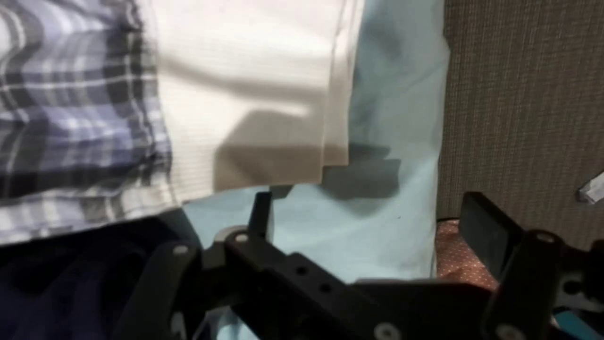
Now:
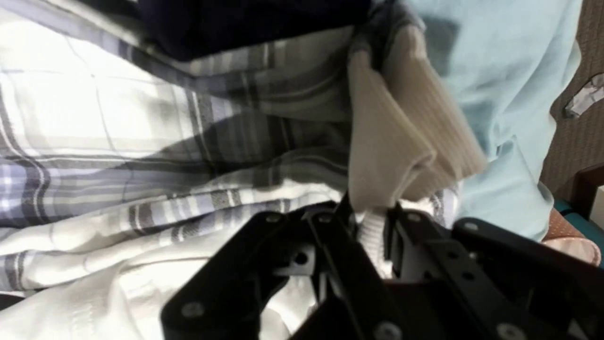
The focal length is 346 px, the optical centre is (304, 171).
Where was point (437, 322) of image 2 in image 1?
on the gripper
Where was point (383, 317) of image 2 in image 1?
on the gripper
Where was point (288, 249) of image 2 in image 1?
on the gripper
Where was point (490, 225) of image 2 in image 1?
on the gripper
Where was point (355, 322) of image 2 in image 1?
on the gripper
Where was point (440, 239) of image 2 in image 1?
on the gripper
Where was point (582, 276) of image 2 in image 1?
on the gripper
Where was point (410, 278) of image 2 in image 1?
on the gripper
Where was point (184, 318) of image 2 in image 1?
on the gripper
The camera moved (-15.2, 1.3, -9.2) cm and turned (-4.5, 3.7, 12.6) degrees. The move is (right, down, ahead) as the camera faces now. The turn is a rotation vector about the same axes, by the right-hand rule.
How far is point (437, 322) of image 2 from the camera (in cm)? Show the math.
Match in image 1: it moves with the camera, so can't triangulate
Depth: about 8.2 cm
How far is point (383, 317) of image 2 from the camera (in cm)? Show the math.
Match in image 1: it moves with the camera, so can't triangulate
Depth: about 7.3 cm
